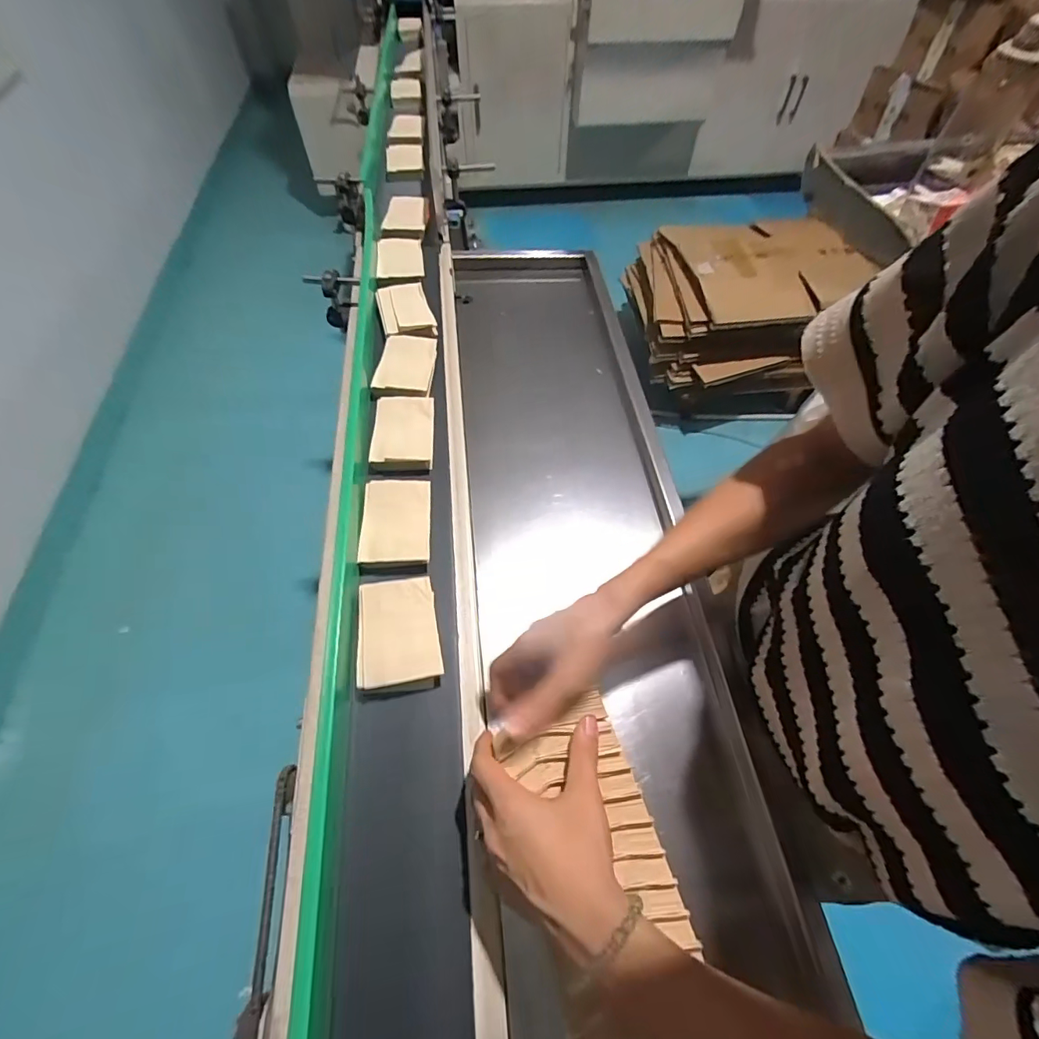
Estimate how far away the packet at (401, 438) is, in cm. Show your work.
Opposite edges: (401, 396), (401, 470)
Actual size ≈ 9.4 cm
Size in pixels = 470 − 396 = 74 px
Focal length ≈ 480 px
Distance = focal length × actual size / size in pixels = 480 × 9.4 / 74 = 61.0 cm
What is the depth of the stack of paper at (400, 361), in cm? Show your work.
Opposite edges: (375, 368), (435, 368)
Actual size ≈ 8.2 cm
Size in pixels = 435 − 375 = 60 px
Distance = focal length × actual size / size in pixels = 480 × 8.2 / 60 = 65.6 cm
